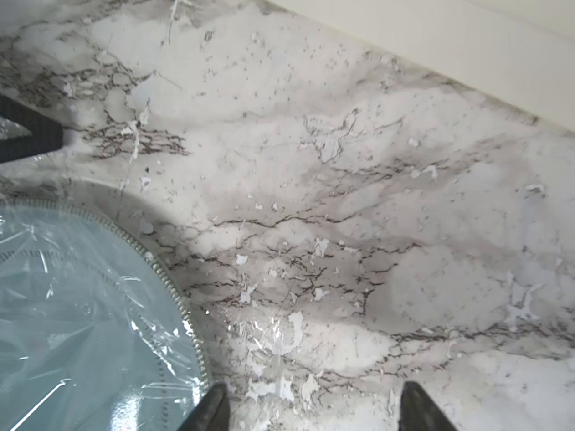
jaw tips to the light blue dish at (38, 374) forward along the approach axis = 6 cm
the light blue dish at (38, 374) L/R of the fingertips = left
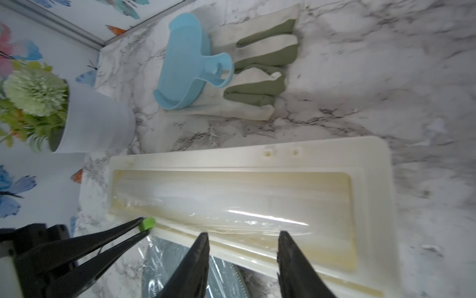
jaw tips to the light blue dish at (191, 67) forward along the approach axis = 24 cm
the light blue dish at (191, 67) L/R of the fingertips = left
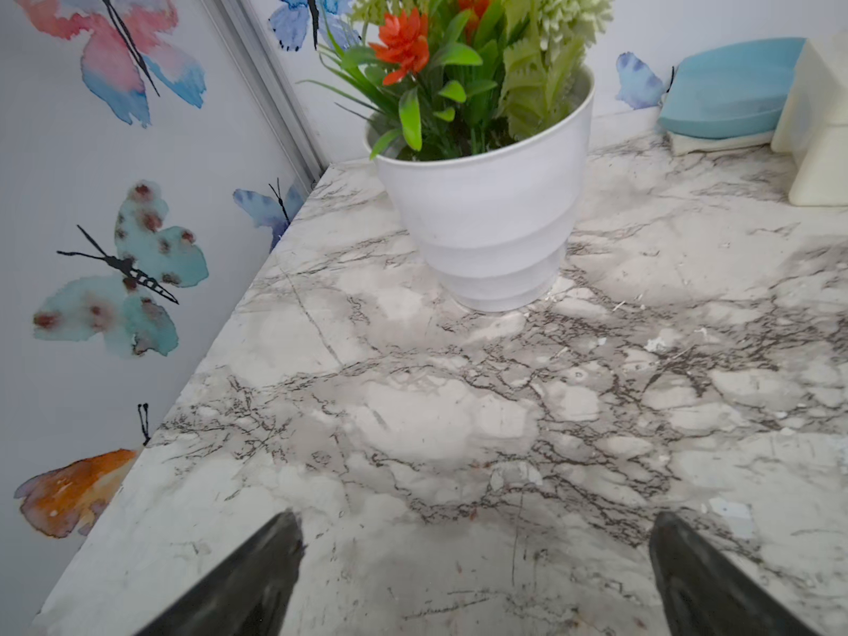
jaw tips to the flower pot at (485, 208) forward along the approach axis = 12 cm
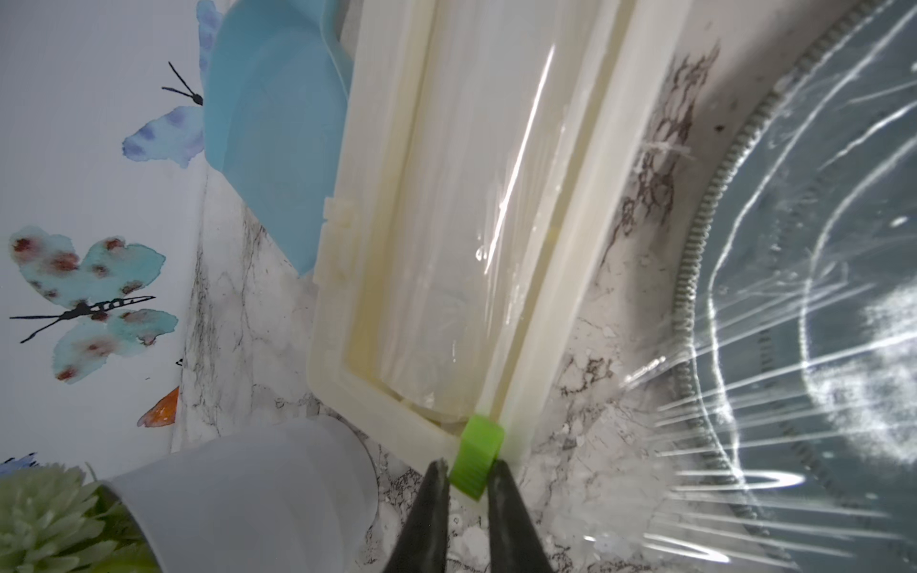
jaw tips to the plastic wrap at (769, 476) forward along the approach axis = 2 cm
